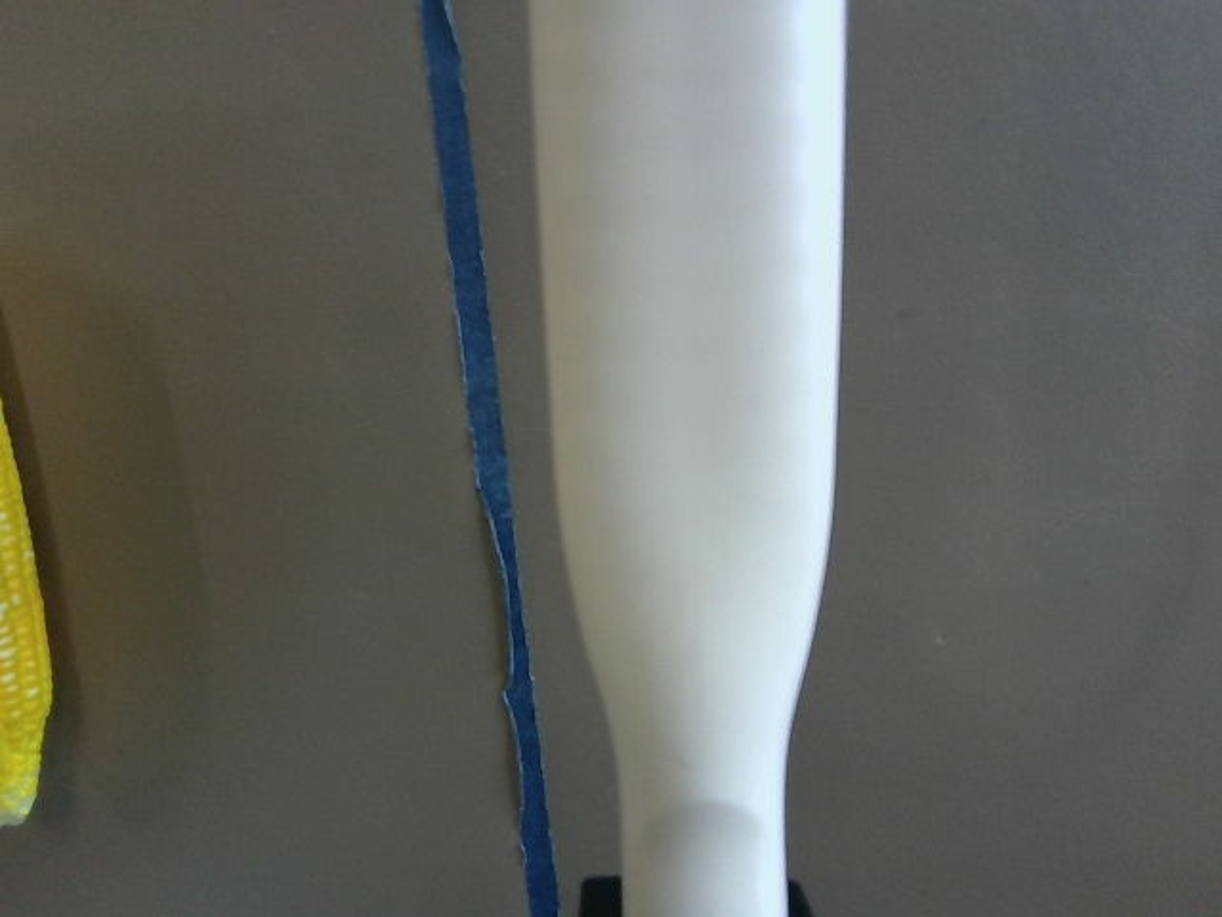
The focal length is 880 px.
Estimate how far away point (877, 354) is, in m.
0.236
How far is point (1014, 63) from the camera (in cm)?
21.7
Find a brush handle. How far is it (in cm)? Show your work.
Position in the image: (690, 115)
Edges: (556, 458), (833, 458)
Span in the image = 833 - 556 = 277 px
True span ≈ 4.0 cm
Depth = focal length · true span / span in the image = 880 · 4.0 / 277 = 12.7 cm
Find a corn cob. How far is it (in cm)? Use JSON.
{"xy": [23, 629], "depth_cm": 26.7}
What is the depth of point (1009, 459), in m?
0.237
